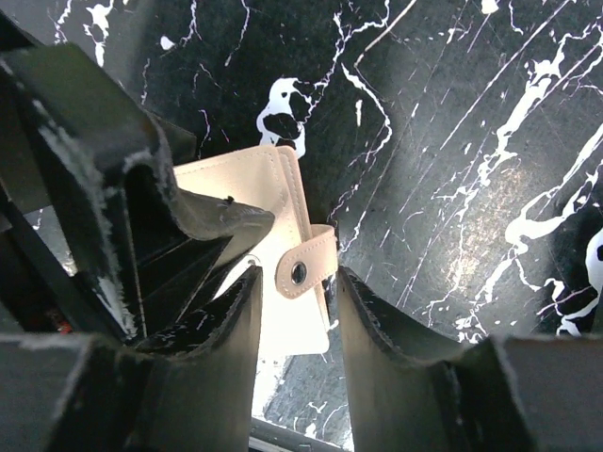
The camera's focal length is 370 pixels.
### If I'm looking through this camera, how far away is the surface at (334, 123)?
16.8 cm

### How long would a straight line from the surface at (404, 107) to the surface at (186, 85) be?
9.9 cm

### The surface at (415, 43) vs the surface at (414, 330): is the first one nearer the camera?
No

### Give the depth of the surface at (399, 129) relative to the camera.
16.6 cm

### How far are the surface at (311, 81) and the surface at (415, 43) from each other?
4.6 cm

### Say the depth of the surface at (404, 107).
16.3 cm

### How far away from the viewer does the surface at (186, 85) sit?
16.8 cm

